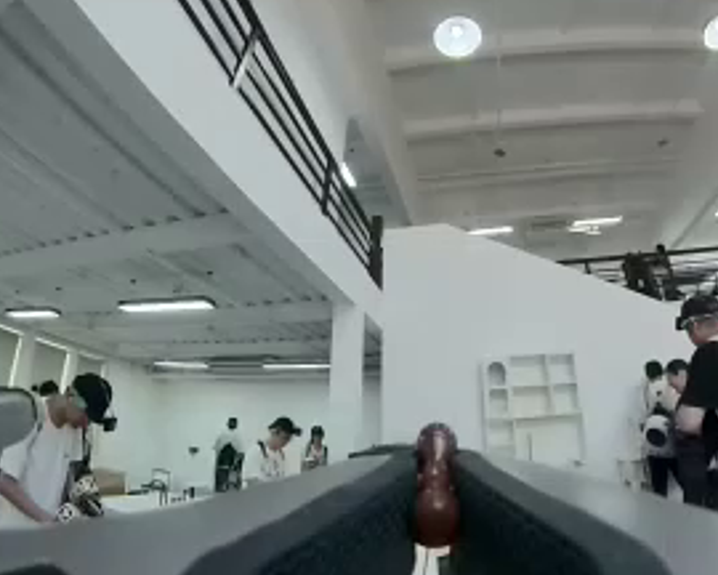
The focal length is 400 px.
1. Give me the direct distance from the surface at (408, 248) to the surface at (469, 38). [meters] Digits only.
2.744
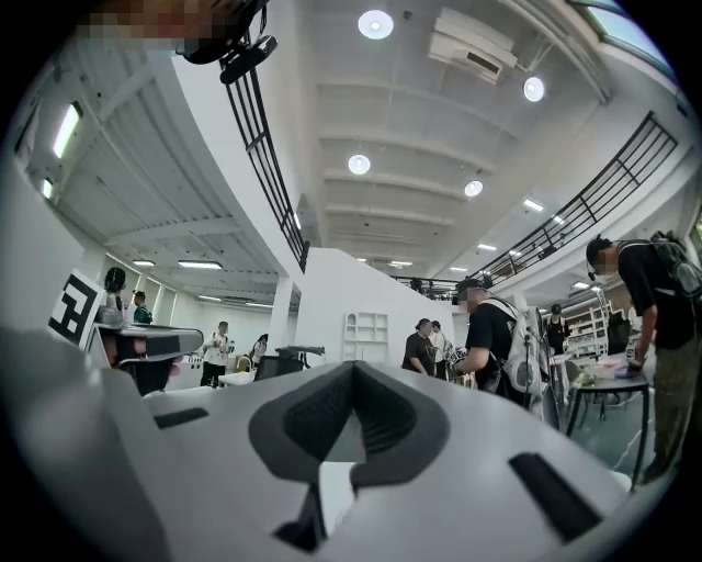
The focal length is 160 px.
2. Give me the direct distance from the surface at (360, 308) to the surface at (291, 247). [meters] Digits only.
2.270
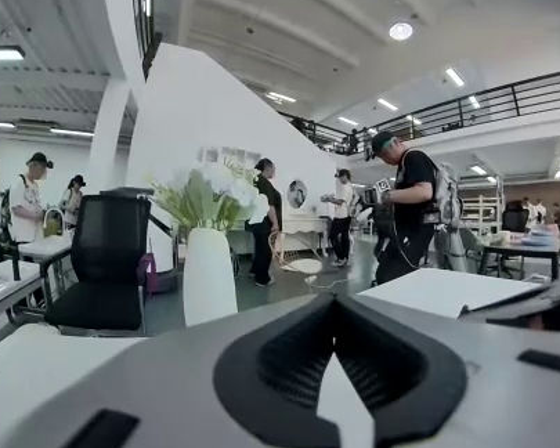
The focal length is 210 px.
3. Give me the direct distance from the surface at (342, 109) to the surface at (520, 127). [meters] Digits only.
6.871
